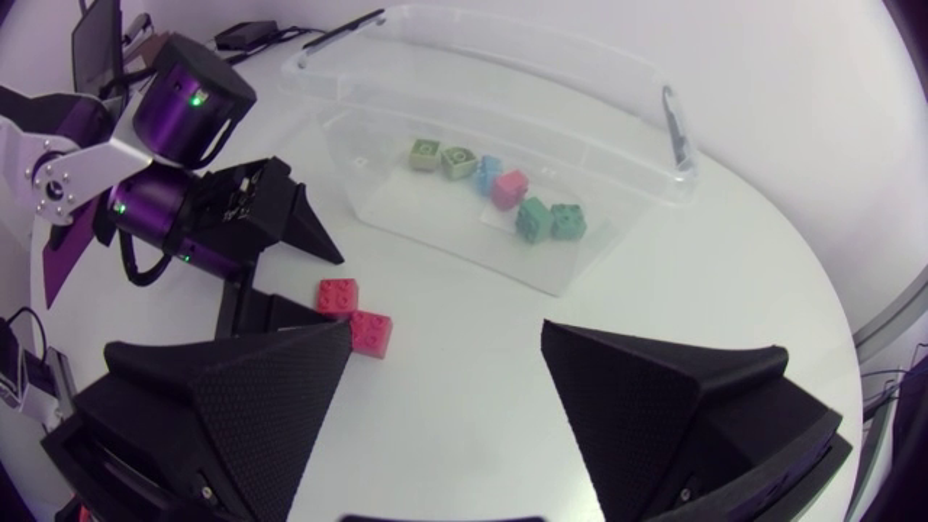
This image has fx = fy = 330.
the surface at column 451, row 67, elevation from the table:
5 inches
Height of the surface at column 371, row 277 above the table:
0 inches
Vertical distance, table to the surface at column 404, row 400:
0 inches
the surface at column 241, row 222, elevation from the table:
5 inches
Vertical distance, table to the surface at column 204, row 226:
5 inches
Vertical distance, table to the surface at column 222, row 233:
5 inches
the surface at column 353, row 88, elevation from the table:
7 inches
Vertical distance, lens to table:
10 inches
